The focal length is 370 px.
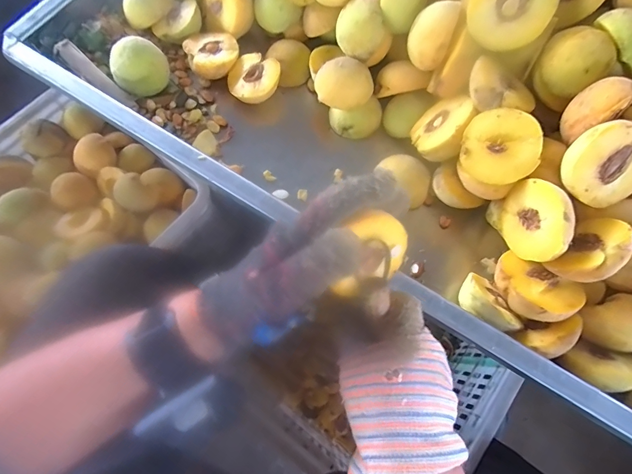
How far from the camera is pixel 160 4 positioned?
46.7 cm

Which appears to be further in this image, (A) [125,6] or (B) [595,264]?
(A) [125,6]

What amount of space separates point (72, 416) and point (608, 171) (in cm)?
45.6

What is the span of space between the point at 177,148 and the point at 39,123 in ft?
1.402

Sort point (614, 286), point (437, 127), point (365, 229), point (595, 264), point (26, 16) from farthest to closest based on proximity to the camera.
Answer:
point (26, 16), point (437, 127), point (614, 286), point (595, 264), point (365, 229)

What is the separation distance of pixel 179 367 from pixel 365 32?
369 mm

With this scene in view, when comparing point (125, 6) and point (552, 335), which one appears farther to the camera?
point (125, 6)

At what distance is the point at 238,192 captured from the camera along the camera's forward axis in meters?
0.354

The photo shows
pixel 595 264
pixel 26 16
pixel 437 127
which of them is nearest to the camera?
pixel 595 264

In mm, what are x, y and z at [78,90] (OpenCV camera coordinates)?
(-265, -163, 408)

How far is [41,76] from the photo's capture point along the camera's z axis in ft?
1.351

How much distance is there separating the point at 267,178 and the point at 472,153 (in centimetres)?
22.0

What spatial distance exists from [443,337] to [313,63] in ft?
1.867

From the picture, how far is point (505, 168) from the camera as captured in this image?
0.335 metres

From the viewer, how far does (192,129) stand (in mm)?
441

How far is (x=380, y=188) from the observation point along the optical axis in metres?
0.231

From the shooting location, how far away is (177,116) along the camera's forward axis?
441mm

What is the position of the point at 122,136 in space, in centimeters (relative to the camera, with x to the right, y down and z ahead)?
(-34.3, -17.8, 64.9)

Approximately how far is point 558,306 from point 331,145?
290 mm

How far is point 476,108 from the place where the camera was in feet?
1.143

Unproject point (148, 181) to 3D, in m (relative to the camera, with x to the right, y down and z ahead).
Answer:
(-0.272, -0.090, 0.592)

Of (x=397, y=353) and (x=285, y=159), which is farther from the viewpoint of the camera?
(x=285, y=159)

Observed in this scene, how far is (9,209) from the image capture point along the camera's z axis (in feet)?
1.969
